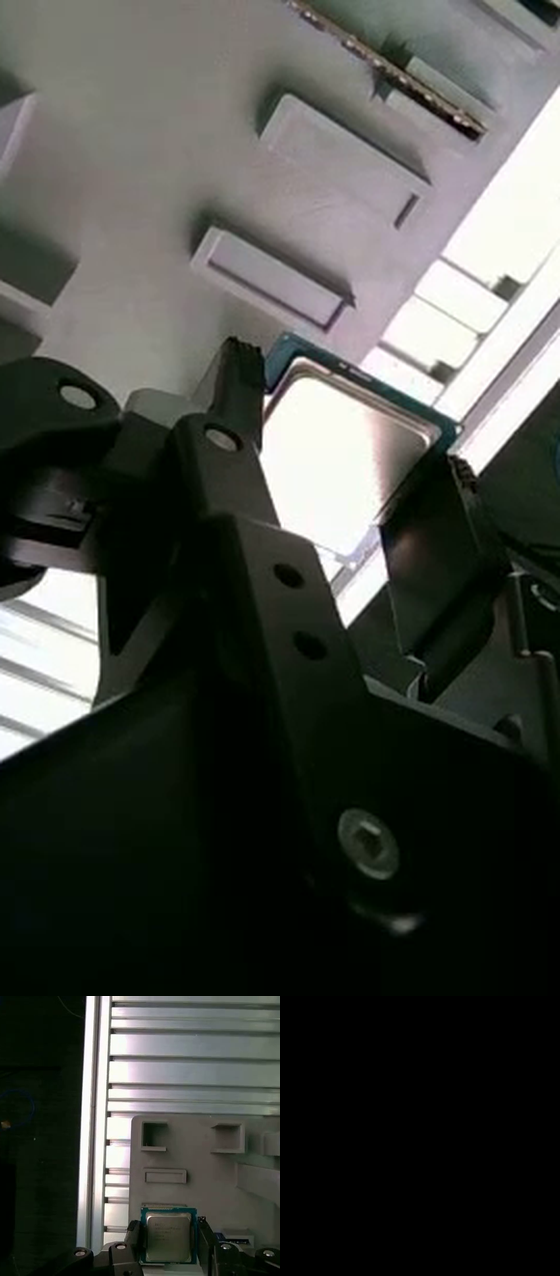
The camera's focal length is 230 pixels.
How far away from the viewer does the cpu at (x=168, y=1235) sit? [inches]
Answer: 5.8 inches
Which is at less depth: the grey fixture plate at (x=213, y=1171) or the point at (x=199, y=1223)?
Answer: the point at (x=199, y=1223)
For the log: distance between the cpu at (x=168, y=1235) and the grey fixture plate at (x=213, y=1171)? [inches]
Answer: 7.0 inches
